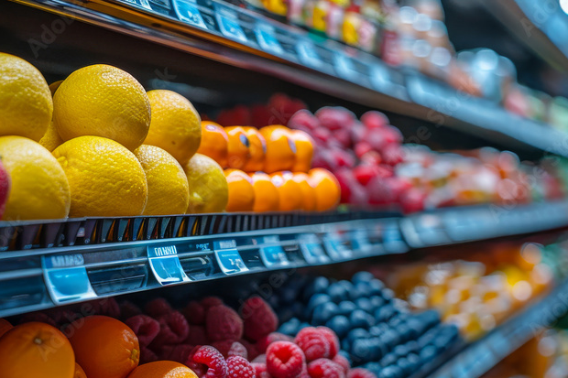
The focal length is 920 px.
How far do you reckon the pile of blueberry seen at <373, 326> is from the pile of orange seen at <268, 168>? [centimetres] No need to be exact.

around 21 cm

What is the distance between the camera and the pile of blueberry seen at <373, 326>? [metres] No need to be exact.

around 1.04 m

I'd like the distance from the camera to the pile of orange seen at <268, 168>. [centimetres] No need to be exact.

around 100 cm

